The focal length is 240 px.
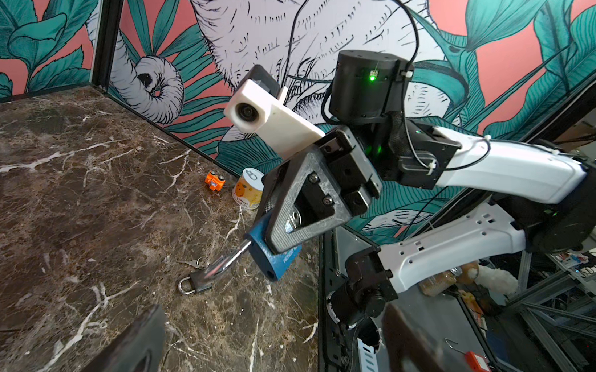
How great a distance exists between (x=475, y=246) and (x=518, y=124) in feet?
1.349

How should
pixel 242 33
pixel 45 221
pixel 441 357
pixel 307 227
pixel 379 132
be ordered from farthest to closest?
pixel 242 33, pixel 45 221, pixel 379 132, pixel 307 227, pixel 441 357

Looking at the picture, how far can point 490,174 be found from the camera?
0.313 m

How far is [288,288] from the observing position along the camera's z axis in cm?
49.6

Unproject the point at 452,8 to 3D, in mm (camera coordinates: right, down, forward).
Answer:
(311, -340, 524)

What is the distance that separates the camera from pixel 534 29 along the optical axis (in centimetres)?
54.2

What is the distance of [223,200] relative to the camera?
0.560 meters

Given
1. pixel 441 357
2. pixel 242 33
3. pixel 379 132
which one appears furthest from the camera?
pixel 242 33

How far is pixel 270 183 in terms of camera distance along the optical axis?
215 mm

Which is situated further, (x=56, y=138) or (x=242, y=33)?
(x=242, y=33)

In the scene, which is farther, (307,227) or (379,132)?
(379,132)

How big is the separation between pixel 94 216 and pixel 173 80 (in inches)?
16.35

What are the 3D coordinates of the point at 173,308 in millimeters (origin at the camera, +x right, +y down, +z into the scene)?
(-182, 166, 342)

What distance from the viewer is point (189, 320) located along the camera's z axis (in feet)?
1.130

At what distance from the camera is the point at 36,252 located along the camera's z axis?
0.285 metres

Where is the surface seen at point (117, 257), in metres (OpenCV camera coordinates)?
(-0.272, 0.100, 0.341)

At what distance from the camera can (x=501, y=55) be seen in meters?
0.565

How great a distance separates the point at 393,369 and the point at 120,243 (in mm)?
407

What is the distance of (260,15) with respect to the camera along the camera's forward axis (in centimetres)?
54.7

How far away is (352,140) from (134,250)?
36.4 centimetres

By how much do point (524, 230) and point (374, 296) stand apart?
0.738 feet

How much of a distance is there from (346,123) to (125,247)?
1.199 feet
